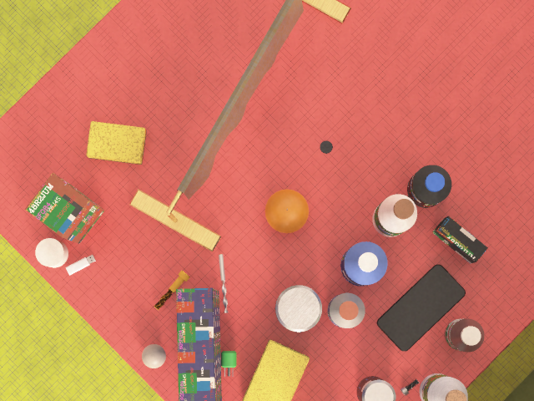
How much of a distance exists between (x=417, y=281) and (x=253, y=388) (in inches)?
12.77

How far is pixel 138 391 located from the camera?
3.05m

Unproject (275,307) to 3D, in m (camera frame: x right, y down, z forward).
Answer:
(0.014, 0.170, 2.158)

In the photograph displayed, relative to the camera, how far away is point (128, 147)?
2261 millimetres

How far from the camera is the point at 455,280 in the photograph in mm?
2261

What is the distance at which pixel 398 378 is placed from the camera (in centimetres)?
225.5

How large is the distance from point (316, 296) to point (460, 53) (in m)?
0.49

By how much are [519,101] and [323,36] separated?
348mm

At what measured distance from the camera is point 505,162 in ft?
7.49

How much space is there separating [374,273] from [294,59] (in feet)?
1.34

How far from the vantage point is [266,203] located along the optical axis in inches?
88.19

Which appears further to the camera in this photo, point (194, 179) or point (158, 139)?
point (158, 139)

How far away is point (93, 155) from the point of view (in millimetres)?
2259

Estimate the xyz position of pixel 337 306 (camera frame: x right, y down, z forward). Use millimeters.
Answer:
(112, 167, 2159)

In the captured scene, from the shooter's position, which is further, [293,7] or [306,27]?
[306,27]

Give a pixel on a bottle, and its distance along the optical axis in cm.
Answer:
(364,264), 210.5 cm

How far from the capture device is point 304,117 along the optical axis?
7.515 ft
